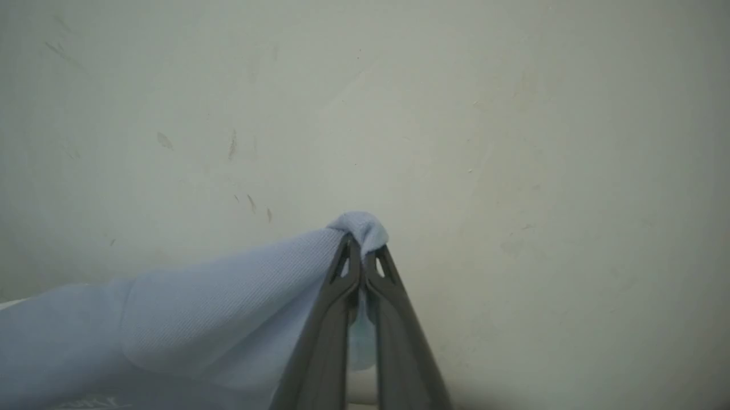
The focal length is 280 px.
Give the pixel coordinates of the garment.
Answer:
[217,307]

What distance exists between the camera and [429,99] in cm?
23.4

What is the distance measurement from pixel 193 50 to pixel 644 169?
1.359ft

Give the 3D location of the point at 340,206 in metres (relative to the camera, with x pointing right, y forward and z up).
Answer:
(-0.023, 0.282, -0.004)

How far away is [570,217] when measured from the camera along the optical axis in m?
0.283

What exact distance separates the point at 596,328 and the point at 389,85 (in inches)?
16.10

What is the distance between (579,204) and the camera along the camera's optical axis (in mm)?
275

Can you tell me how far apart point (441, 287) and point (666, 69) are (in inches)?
11.20

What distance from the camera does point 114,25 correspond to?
0.213 meters

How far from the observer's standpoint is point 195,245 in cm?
30.8

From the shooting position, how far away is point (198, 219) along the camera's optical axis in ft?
0.958

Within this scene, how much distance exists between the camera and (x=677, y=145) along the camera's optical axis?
9.66 inches

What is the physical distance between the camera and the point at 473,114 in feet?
0.784

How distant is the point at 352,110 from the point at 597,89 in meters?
0.205

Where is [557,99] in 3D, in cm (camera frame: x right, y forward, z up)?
(16.3, 23.1, 8.7)

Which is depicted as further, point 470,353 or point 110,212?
point 470,353

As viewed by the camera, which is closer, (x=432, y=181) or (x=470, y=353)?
(x=432, y=181)

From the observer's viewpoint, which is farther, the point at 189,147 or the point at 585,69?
the point at 189,147
